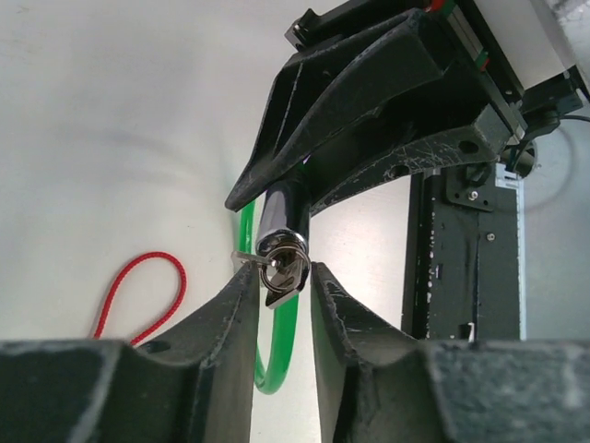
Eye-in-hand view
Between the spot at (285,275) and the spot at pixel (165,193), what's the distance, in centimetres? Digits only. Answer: 27.7
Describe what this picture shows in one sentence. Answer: Two black robot grippers meet around a shiny metal cylinder with a ring at its end, near a green loop and a red cord loop, above a white surface.
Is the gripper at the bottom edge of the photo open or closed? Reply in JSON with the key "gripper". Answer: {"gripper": "partly open"}
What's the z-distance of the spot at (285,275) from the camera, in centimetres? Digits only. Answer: 14.5
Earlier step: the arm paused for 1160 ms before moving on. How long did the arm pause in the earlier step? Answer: The arm paused for 1160 ms.
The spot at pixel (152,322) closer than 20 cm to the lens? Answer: No
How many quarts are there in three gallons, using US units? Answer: There are 12 quarts in three US gallons.
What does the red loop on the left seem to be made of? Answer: It seems to be made of braided cord.
